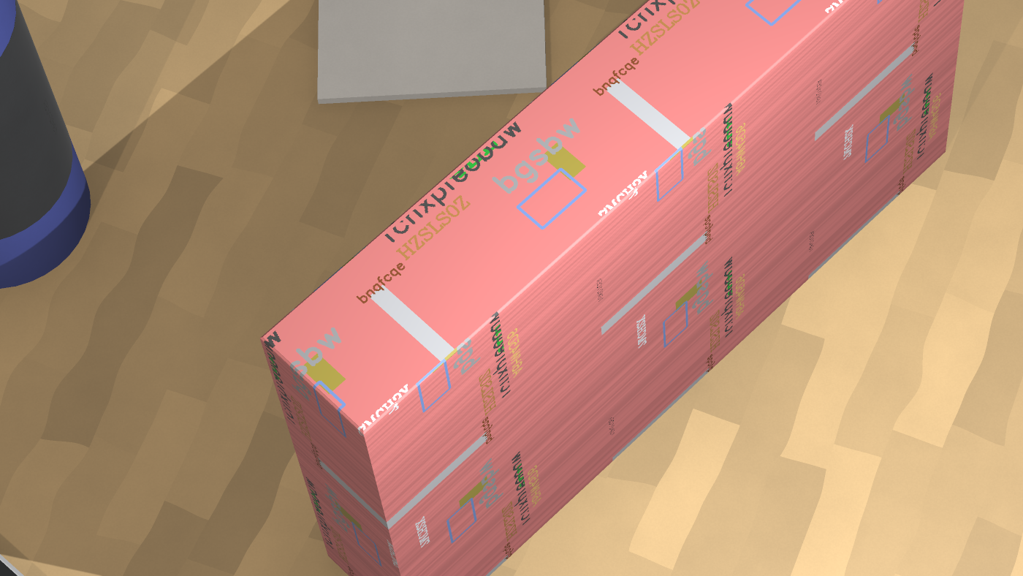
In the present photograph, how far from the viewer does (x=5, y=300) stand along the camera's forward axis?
1.251m

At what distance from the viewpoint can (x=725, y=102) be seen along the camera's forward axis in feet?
3.429

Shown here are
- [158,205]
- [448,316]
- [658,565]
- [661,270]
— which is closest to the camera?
[448,316]

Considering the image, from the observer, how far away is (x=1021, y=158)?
1.250 metres

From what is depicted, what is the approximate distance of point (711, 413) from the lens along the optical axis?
120.4cm

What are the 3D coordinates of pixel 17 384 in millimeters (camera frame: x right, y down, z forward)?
(-206, 40, 1232)

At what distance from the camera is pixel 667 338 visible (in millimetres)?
1150

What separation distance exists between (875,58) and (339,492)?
0.262m

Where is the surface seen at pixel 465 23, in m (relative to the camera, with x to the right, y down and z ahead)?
(-0.020, -0.117, 1.296)

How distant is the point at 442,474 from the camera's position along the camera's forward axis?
1070 mm

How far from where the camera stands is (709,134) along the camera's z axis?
3.438ft

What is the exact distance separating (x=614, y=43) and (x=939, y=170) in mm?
242

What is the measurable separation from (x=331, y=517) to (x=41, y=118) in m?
0.204

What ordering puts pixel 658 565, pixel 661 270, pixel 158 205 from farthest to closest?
pixel 158 205
pixel 658 565
pixel 661 270

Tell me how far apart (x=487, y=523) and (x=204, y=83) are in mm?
272

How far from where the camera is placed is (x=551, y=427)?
112.0 centimetres

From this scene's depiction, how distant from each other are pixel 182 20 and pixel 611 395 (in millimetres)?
296

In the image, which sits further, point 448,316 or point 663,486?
point 663,486

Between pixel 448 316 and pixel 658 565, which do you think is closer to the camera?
pixel 448 316

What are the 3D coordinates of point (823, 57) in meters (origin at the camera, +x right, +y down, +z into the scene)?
(0.114, -0.085, 1.080)

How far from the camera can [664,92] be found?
104.9 cm

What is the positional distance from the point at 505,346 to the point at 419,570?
4.80 inches
